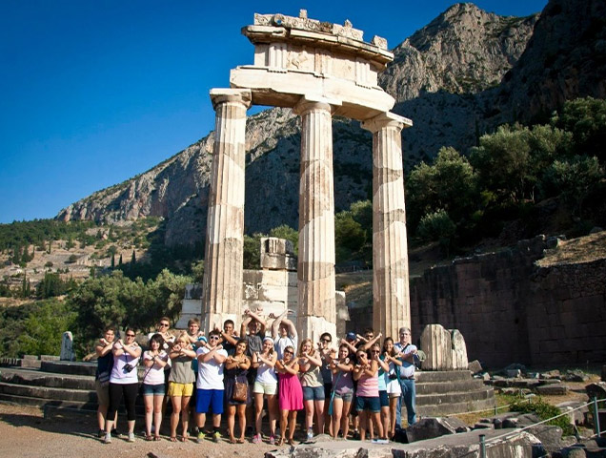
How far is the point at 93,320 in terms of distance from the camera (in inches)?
2638

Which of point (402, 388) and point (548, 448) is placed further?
point (402, 388)

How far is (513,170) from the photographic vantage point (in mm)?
47406

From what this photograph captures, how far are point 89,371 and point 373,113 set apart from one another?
11.8 m

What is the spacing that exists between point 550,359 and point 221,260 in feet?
53.2

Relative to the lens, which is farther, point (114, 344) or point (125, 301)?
point (125, 301)

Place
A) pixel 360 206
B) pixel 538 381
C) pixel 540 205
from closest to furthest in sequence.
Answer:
1. pixel 538 381
2. pixel 540 205
3. pixel 360 206

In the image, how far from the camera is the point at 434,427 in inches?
357

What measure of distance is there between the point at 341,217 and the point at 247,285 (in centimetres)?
5034

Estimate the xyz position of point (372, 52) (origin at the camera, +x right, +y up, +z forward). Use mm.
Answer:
(2317, 5929, 17922)

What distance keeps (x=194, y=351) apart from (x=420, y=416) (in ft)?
18.5

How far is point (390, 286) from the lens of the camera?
17000mm

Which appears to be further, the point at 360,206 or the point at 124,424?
the point at 360,206

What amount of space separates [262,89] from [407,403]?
1031cm

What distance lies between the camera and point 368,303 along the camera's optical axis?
3919cm

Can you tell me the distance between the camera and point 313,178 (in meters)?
16.6

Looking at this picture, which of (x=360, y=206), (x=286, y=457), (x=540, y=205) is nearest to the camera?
(x=286, y=457)

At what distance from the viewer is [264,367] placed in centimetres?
1023

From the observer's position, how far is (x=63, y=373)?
14711mm

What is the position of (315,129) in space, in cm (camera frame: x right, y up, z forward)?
(41, 315, 1691)

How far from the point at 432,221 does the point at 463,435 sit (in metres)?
41.7

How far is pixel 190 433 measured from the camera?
415 inches

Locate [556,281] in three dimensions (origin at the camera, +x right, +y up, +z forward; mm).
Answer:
(11251, -2343, 23672)
